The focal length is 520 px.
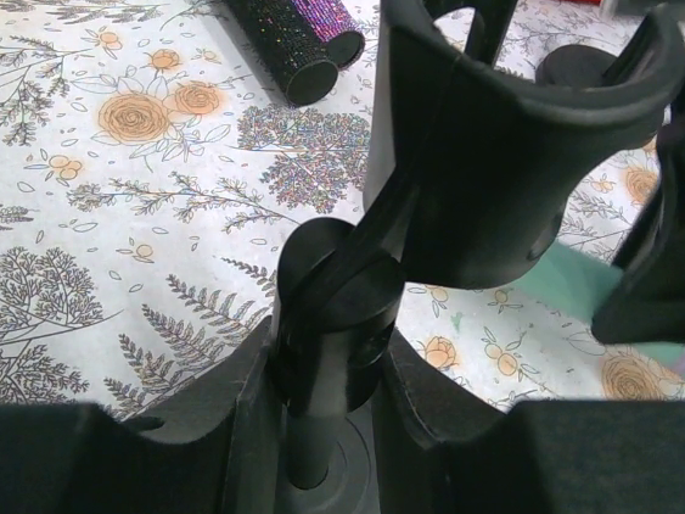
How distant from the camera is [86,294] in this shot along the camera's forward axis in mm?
245

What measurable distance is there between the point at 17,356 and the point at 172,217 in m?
0.098

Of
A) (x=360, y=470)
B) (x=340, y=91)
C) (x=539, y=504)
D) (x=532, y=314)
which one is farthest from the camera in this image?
(x=340, y=91)

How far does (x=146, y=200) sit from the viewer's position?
279 millimetres

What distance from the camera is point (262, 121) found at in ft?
1.084

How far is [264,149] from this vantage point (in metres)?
0.319

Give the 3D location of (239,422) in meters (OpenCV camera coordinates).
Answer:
(-0.015, 0.024, 0.075)

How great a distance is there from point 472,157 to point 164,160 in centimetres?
26.0

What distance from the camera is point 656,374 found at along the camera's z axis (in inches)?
11.99

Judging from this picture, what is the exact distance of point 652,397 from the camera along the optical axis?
0.993 feet

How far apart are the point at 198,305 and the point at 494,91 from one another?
21.8 cm

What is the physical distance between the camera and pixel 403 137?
0.241 ft

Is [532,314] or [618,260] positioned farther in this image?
[532,314]

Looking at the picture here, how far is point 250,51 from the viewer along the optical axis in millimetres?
362

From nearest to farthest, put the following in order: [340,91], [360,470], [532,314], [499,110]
[499,110], [360,470], [532,314], [340,91]

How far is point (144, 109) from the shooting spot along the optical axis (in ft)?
1.022

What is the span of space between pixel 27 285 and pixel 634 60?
25.3 centimetres

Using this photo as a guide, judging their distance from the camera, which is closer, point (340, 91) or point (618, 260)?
point (618, 260)

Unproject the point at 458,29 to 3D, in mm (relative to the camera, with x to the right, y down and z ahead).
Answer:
(97, -192, 440)

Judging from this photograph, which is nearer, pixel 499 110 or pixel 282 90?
pixel 499 110

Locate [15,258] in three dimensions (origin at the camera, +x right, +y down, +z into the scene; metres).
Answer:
(-0.155, 0.001, 0.245)

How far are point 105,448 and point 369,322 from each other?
57mm

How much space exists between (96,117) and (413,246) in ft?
0.903
